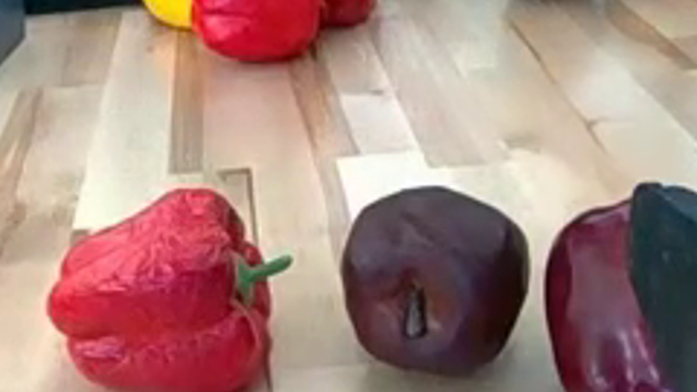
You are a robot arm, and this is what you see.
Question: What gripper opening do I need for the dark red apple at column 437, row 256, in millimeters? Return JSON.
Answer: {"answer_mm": 60}

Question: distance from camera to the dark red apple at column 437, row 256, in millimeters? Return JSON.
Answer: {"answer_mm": 307}

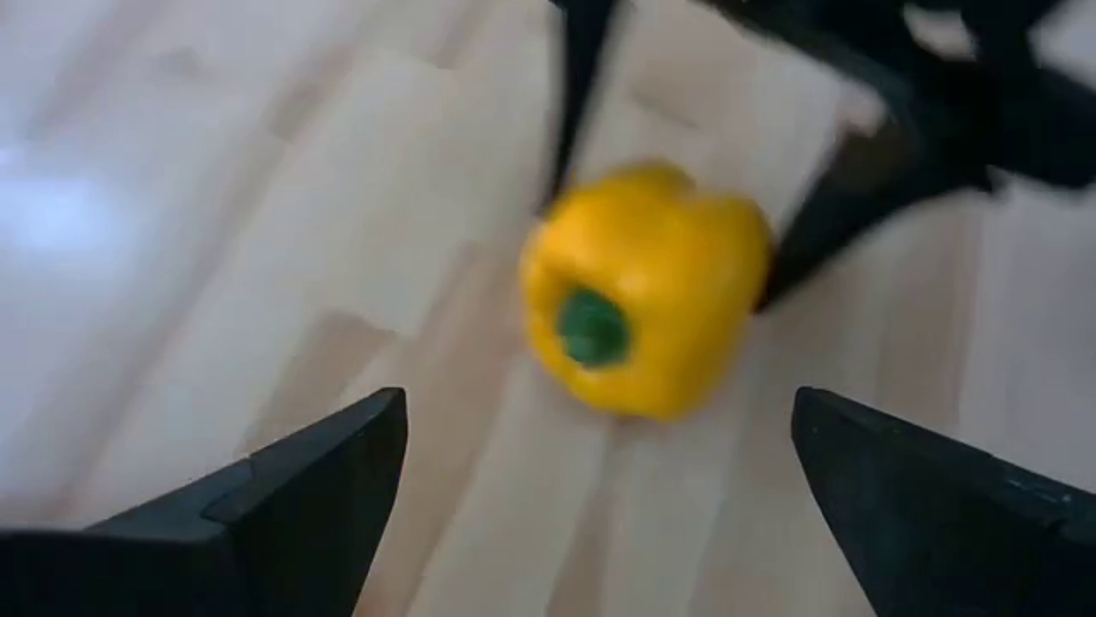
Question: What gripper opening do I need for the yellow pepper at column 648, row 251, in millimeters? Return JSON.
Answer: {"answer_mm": 81}

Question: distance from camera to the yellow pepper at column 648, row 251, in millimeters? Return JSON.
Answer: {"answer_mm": 179}

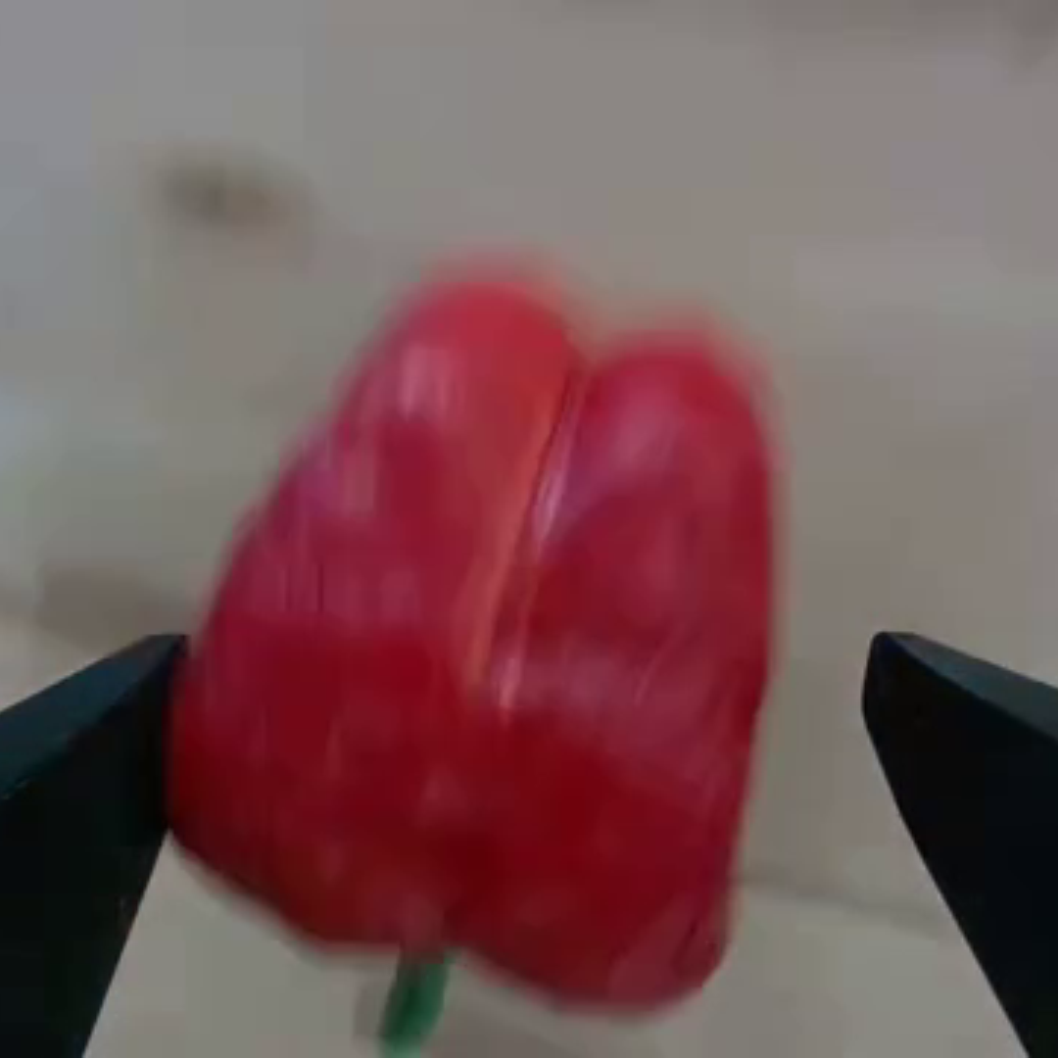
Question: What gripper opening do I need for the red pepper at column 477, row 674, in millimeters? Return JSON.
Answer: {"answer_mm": 58}

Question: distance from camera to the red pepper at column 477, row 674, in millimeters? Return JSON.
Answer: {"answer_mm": 91}

